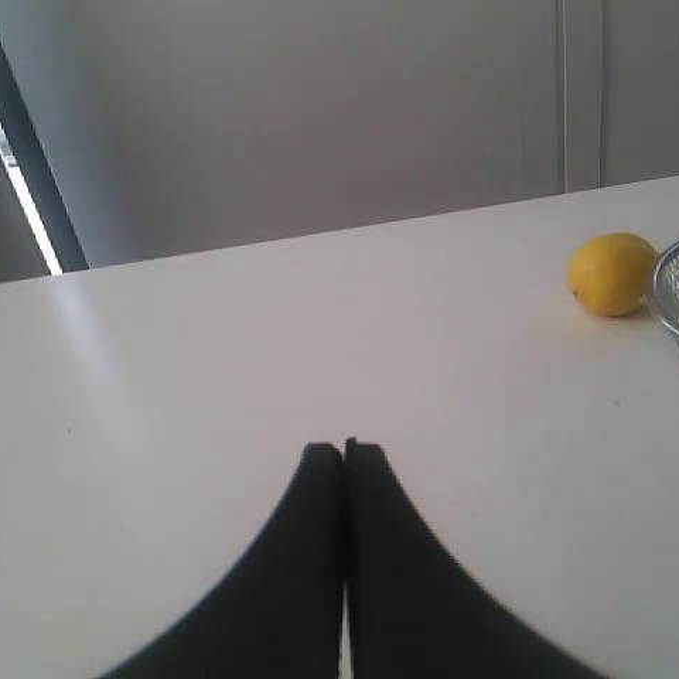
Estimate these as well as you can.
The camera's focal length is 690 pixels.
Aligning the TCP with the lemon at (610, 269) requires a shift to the right.
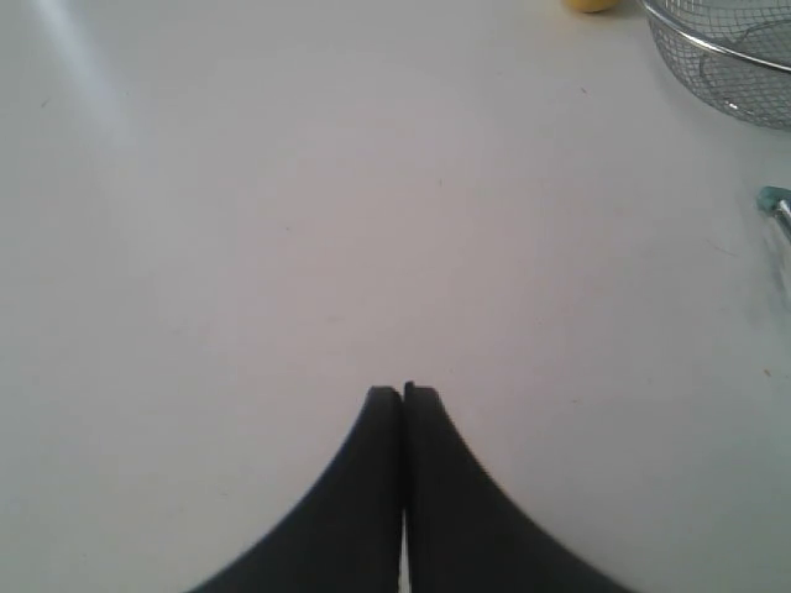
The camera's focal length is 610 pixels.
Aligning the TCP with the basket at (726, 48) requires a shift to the right.
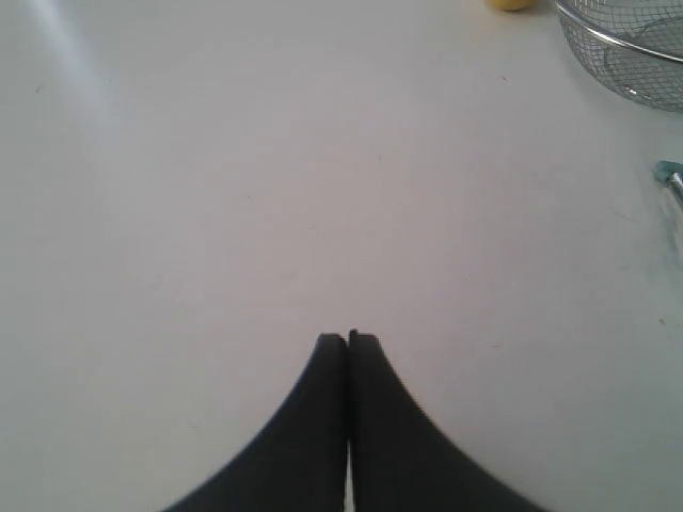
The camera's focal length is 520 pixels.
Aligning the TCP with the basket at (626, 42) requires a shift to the right.
